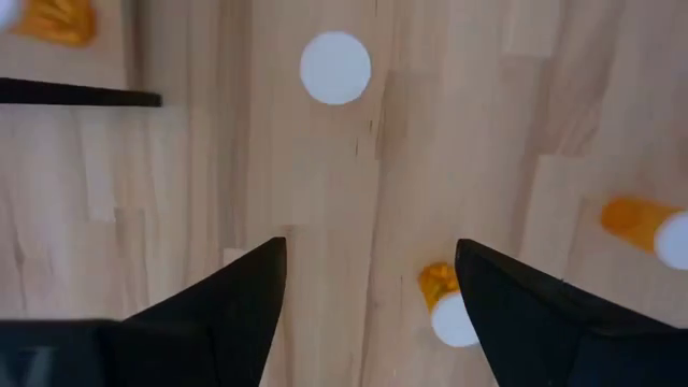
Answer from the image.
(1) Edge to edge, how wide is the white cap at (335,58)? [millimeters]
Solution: About 44 mm
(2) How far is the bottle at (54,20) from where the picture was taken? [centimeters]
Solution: About 21.3 cm
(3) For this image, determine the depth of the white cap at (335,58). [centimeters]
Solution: About 21.8 cm
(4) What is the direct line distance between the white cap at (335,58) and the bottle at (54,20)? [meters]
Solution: About 0.175 m
